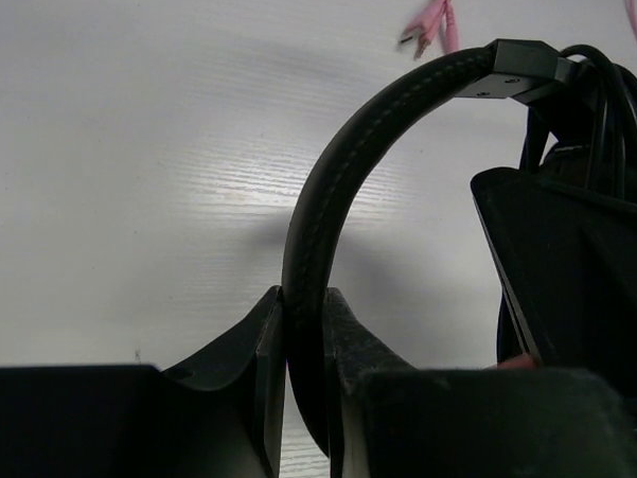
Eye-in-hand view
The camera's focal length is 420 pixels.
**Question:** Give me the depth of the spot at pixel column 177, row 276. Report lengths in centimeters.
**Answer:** 23.1 centimeters

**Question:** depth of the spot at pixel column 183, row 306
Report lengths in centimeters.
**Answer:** 23.0 centimeters

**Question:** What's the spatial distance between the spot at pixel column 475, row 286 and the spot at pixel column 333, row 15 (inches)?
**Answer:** 8.4 inches

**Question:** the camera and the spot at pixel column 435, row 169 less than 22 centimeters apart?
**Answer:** no

